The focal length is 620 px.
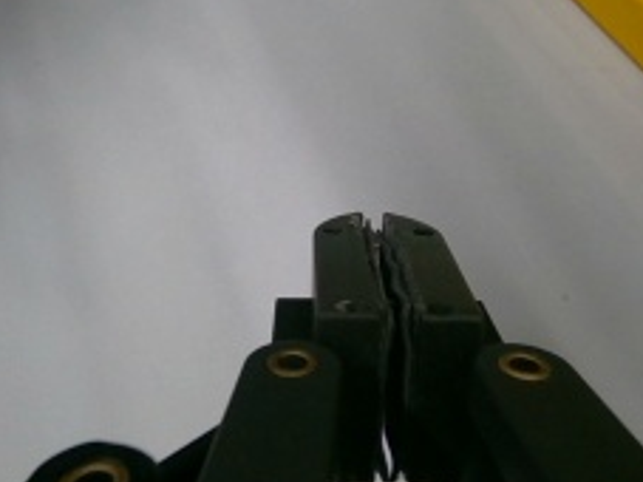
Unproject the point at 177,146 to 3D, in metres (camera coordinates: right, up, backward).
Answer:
(-0.055, 0.036, -0.232)

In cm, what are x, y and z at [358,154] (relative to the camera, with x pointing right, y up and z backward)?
(1.3, 3.1, -22.1)

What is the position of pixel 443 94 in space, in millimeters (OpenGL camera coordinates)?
(45, 54, -227)

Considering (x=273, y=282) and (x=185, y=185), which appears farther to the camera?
(x=185, y=185)

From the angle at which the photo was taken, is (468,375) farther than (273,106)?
No

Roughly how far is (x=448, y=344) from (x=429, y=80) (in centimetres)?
17.4

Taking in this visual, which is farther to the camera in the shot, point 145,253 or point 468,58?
point 468,58

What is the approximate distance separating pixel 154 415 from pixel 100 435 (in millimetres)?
17

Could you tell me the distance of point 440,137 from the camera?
0.220 meters

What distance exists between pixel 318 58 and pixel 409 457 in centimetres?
19.3

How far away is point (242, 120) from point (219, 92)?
18 mm

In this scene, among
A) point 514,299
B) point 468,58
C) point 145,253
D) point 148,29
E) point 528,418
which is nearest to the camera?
point 528,418

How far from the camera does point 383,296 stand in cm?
8.2

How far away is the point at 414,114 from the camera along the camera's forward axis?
225 mm

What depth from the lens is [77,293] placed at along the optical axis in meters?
0.210

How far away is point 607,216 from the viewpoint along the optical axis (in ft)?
0.651

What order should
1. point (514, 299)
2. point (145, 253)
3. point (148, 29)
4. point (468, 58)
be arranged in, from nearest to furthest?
point (514, 299) < point (145, 253) < point (468, 58) < point (148, 29)

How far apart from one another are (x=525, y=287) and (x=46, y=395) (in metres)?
0.154

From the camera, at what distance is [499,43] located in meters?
0.235

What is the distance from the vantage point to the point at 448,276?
84 millimetres

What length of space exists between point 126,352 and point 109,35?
0.471 ft

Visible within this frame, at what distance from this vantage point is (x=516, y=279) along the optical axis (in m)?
0.193

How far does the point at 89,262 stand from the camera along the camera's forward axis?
0.704 ft
